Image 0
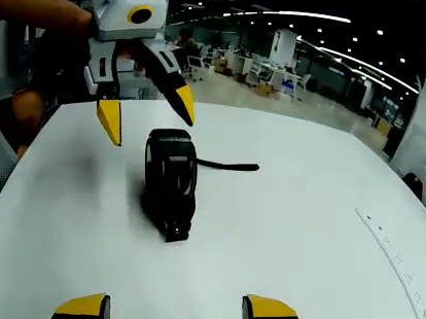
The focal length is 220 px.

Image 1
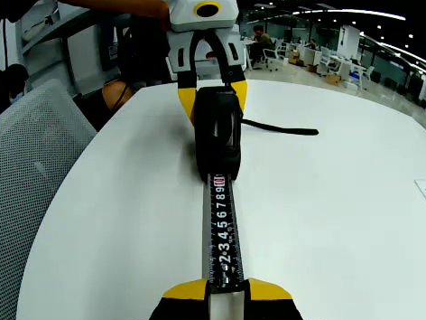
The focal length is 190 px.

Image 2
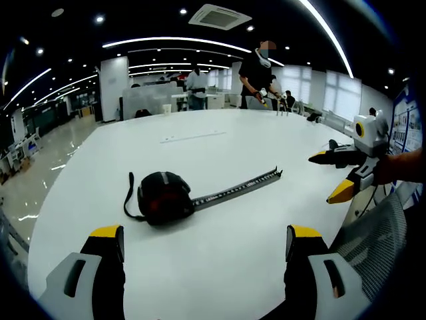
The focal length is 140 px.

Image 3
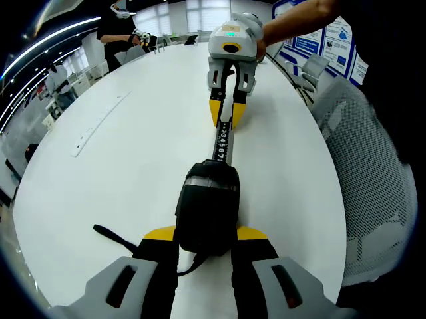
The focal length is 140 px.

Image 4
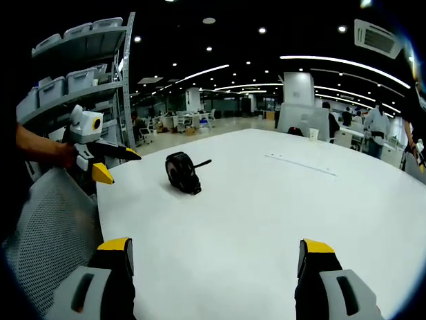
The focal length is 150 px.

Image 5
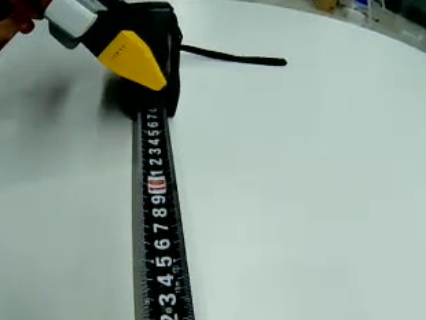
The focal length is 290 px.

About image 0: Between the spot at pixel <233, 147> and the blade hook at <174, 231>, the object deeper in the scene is the spot at pixel <233, 147>.
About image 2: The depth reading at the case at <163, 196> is 19.1 centimetres.
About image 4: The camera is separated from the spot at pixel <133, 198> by 31.5 centimetres.
